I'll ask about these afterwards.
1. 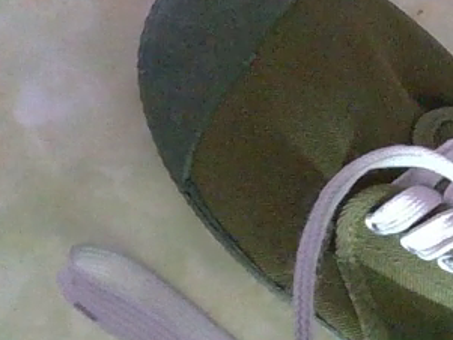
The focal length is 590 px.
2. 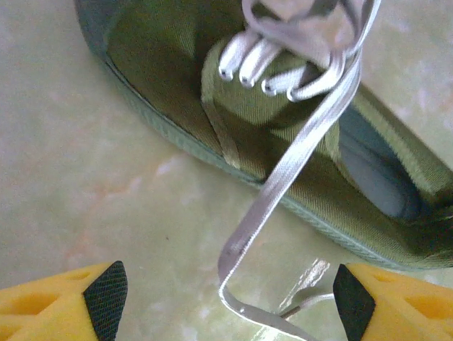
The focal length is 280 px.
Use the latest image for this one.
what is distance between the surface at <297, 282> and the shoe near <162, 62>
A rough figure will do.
Approximately 144 millimeters.
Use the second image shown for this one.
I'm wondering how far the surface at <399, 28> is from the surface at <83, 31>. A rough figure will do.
About 262 millimeters, straight-line.
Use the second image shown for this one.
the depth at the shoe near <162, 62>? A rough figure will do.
Looks like 142 millimeters.
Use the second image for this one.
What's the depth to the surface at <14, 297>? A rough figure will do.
The depth is 70 millimeters.
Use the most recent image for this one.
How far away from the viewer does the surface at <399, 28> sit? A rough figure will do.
The depth is 255 millimeters.
